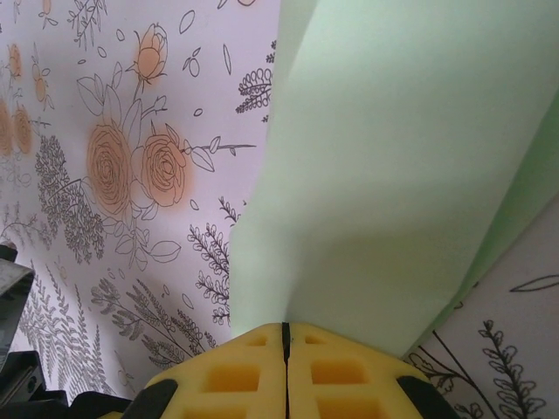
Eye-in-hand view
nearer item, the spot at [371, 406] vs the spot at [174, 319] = The spot at [371, 406].
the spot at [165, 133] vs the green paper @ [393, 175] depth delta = 44 millimetres.
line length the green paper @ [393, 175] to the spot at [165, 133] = 80 millimetres.
